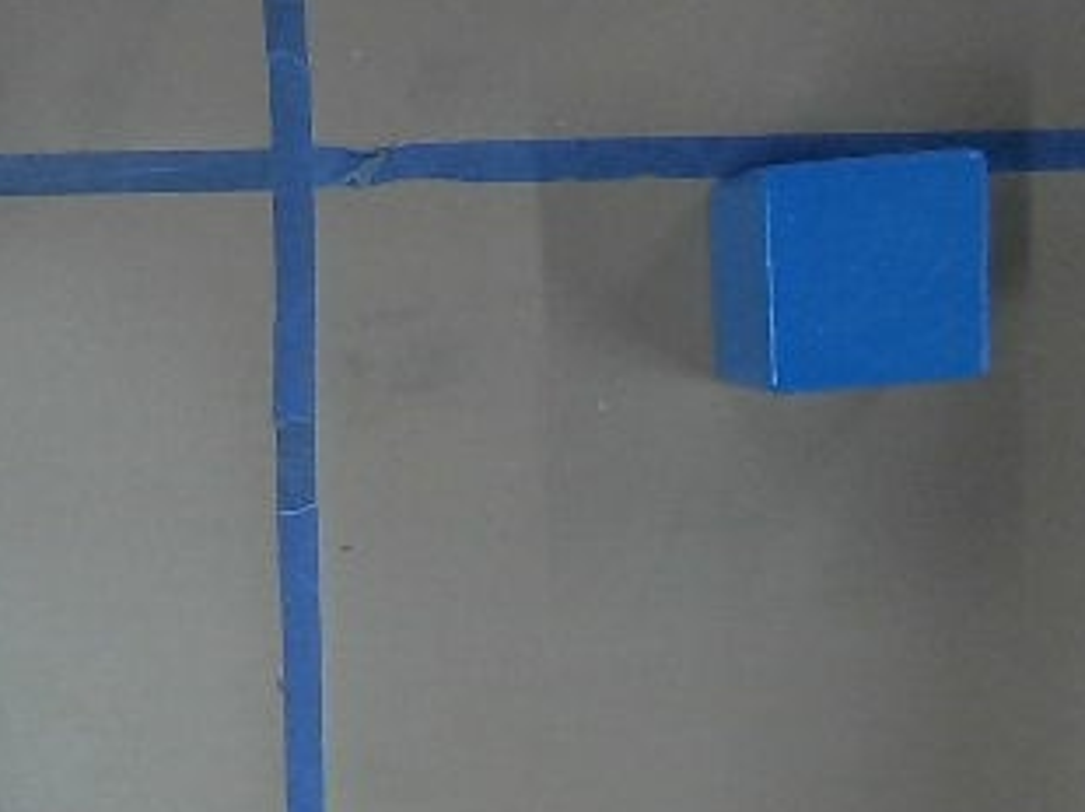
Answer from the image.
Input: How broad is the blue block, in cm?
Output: Something like 6 cm.
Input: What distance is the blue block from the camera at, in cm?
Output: Maybe 36 cm.
